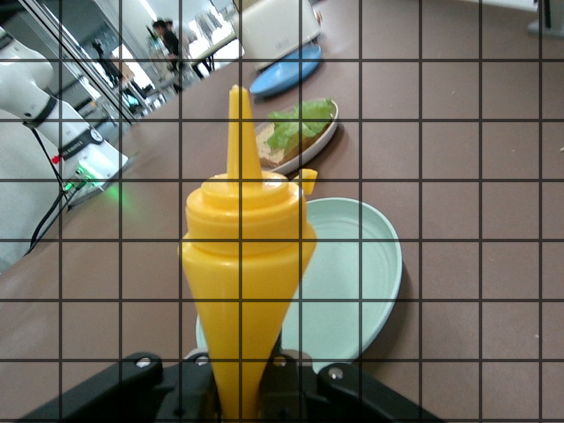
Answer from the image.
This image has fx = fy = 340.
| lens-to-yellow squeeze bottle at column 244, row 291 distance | 3.6 in. |
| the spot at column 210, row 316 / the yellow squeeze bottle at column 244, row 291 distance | 0.5 in. |
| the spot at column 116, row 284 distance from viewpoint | 20.3 in. |
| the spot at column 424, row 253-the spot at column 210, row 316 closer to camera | The spot at column 210, row 316. |
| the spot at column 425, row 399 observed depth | 8.0 in. |
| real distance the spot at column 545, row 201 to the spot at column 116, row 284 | 21.0 in. |
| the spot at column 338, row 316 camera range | 10.6 in. |
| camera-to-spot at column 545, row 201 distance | 10.1 in. |
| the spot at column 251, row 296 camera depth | 3.6 in. |
